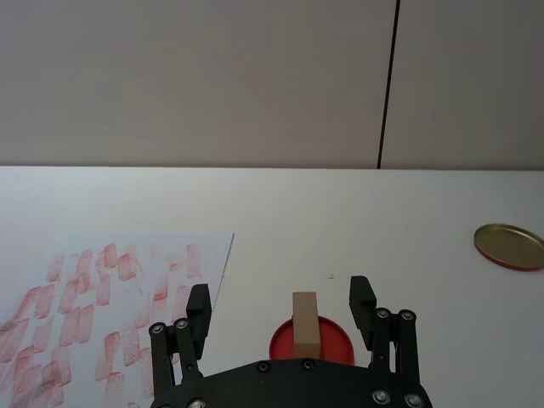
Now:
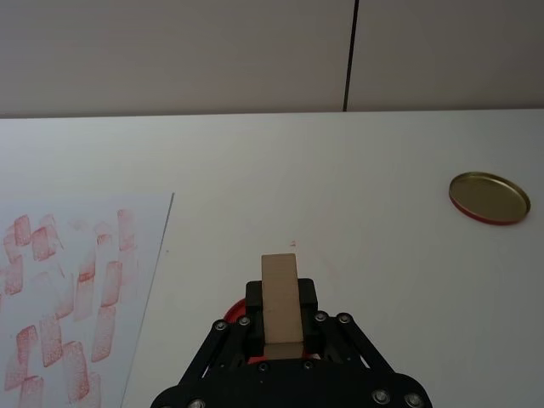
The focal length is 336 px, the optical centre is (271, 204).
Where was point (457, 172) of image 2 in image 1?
[481, 223]
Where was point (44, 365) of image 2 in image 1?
[125, 364]
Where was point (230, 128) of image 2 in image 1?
[279, 181]
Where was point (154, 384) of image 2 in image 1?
hidden
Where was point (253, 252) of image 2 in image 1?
[298, 283]
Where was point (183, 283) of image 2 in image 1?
[239, 306]
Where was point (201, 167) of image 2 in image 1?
[254, 211]
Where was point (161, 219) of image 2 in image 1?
[220, 253]
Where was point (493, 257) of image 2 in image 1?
[516, 299]
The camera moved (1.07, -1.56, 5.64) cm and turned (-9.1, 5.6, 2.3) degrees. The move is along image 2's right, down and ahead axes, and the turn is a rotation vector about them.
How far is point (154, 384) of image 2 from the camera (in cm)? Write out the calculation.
Match in image 1: hidden, so can't triangulate
Estimated depth ≈ 21.2 cm
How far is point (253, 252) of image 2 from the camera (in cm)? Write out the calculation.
Match in image 1: (298, 283)
Lens distortion: small
Corrected for the turn = (298, 283) rotated by (9.1, -5.6, -2.3) degrees = (267, 228)
Disparity in y = 228 − 252 = -24 px
Pixels from centre = 228 − 204 = 24 px
Depth = (focal length × move down − pixels from centre × move ahead) ÷ disparity = (336 × (-1.56) − 24 × 5.64) ÷ (-24) = (-524.16 − 135.36) ÷ (-24) = -659.52 ÷ (-24) = 27.5 cm
